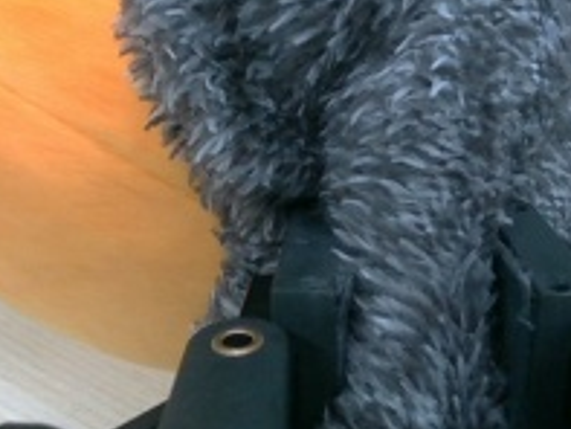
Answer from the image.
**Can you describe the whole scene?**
Shaggy grey material fills much of the view, with part of it between dark gripper parts. A smooth orange area lies to the left, and a pale surface shows in the lower left corner.

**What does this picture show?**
A close-up of a fluffy grey item between the dark jaws of a gripper, with an orange surface behind it.

**What depth would a depth sensor at the camera report for pixel (160, 73), in millimeters?**
88 millimetres

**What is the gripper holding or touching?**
Something grey and furry

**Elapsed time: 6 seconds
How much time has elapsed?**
6 seconds

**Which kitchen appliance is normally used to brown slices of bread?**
A toaster

